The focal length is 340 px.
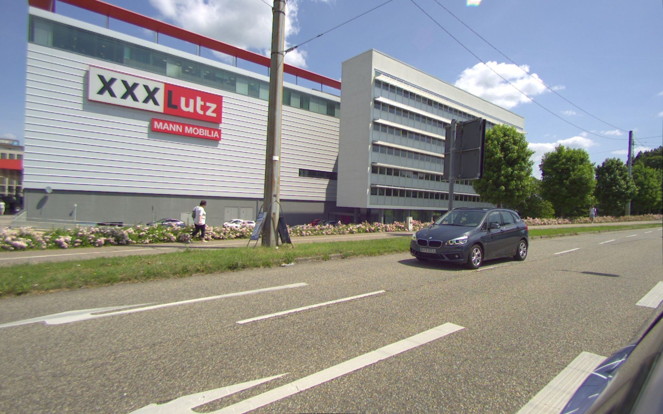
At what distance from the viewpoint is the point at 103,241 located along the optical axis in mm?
10744

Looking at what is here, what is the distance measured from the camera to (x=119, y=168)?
47.9m

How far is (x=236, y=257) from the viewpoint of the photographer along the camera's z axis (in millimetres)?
8166

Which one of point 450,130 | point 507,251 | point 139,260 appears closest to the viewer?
point 139,260

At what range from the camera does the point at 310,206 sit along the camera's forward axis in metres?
68.8

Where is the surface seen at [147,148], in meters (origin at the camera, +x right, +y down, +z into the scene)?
(-26.18, -7.69, 49.96)

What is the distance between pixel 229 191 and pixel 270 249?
50.5m

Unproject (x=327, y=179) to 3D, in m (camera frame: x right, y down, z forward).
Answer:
(0.15, -4.62, 71.19)

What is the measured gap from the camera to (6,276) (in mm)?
5895

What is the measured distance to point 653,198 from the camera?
47631mm

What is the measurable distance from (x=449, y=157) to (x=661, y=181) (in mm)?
50689

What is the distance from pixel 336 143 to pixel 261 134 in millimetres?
17606

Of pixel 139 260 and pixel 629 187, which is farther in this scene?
pixel 629 187

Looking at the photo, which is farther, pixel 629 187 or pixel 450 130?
pixel 629 187

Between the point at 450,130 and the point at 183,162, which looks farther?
the point at 183,162

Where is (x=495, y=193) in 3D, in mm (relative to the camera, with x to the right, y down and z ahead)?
(13525, -753, 27605)

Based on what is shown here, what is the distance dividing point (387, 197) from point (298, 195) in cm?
1812

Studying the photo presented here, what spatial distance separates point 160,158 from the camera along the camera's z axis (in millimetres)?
51074

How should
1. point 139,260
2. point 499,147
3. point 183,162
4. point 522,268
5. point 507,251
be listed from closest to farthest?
point 139,260 < point 522,268 < point 507,251 < point 499,147 < point 183,162

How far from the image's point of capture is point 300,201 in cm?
6724

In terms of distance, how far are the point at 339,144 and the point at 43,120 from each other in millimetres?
41405

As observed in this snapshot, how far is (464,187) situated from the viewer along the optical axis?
72797 millimetres

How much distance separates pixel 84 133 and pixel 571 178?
57625 mm
